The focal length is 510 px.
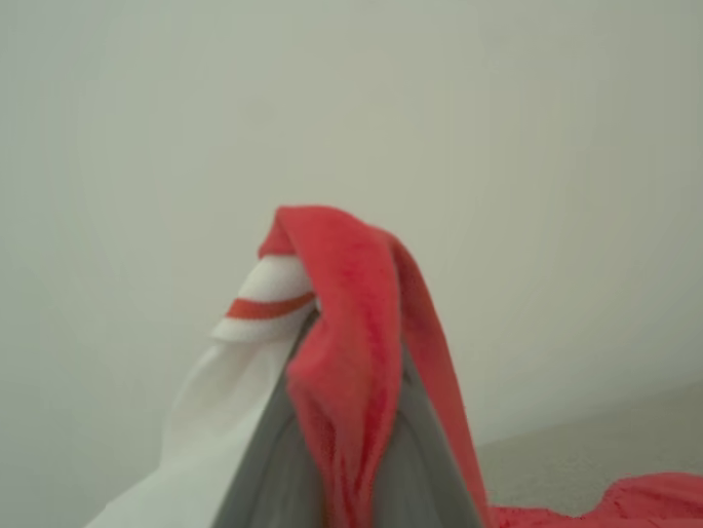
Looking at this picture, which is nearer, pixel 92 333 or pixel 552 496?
pixel 552 496

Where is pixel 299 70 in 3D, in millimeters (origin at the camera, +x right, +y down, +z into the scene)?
(-57, -212, 566)

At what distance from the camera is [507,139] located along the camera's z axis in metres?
0.580

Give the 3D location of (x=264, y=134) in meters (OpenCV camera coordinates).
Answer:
(-0.097, -0.146, 0.579)

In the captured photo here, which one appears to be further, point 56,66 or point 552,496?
point 56,66

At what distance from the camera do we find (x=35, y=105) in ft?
1.873

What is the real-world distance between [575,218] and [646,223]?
8.9 centimetres

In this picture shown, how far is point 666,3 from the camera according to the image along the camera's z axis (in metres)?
0.550

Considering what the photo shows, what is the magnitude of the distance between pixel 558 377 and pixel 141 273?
0.536 meters

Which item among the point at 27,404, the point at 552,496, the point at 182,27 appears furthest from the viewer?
the point at 27,404

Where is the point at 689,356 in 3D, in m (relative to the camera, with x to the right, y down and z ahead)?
(0.440, 0.120, 0.630)

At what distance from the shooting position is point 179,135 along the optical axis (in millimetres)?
578

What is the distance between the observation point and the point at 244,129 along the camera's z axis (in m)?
0.578

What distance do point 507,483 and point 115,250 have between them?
50.0 cm

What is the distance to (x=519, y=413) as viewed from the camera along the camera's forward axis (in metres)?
0.643

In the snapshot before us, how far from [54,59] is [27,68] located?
0.108 ft

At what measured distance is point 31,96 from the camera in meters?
0.569

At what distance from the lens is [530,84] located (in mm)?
568

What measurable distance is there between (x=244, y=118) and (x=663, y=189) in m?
0.497

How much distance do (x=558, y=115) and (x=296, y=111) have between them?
29.8 centimetres

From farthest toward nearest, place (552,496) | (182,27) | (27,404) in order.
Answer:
1. (27,404)
2. (182,27)
3. (552,496)

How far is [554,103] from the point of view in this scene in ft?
1.876

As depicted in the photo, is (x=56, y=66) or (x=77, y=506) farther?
(x=77, y=506)
